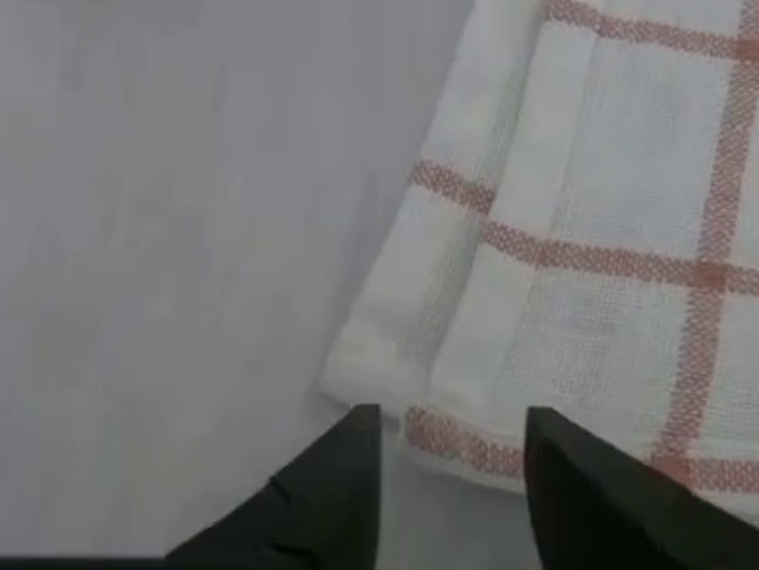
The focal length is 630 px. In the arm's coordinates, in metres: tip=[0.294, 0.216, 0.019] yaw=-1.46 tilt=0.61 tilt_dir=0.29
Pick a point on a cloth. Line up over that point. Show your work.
Cloth: pixel (738, 295)
Spot straight below the gripper: (460, 436)
Offset right in the image ≈ 0.060 m
Offset up in the image ≈ 0.030 m
Image right, in the arm's axes = (cos(yaw), sin(yaw)) = (cos(-1.46), sin(-1.46)) = (0.111, -0.994)
Image up, in the arm's axes = (-sin(yaw), cos(yaw)) = (0.994, 0.111)
Move = offset right · image right + offset up · image up = 0.060 · (0.111, -0.994) + 0.030 · (0.994, 0.111) = (0.036, -0.056) m
New position = tip + move = (0.294, 0.216) + (0.036, -0.056) = (0.330, 0.160) m
Length of the move = √(0.036² + (-0.056)²) = 0.067 m
Already lined up (within 0.02 m)? 0.067 ≥ 0.02, so no
